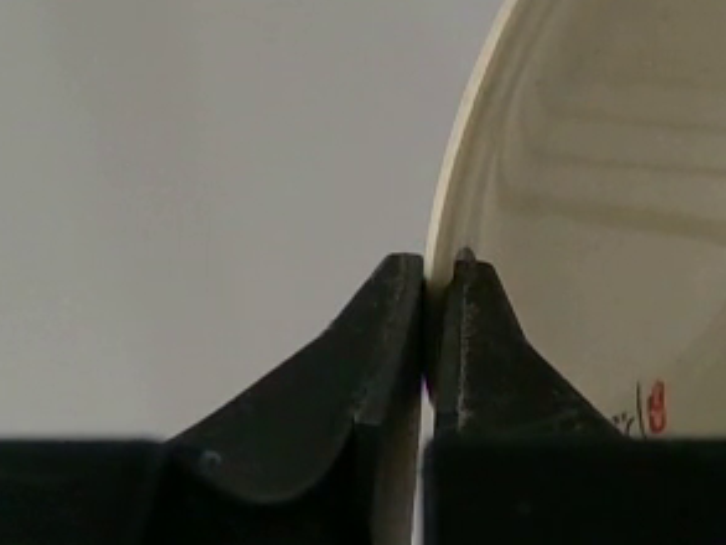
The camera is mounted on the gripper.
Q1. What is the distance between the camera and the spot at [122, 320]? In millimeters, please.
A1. 623mm.

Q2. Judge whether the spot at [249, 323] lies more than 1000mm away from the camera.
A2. No.

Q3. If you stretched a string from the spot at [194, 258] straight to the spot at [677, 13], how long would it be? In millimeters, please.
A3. 467mm.

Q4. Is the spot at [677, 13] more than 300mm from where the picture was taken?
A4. No.

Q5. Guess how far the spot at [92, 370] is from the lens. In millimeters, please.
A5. 642mm.

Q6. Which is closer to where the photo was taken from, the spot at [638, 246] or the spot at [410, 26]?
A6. The spot at [638, 246].

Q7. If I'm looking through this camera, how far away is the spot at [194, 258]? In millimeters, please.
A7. 609mm.

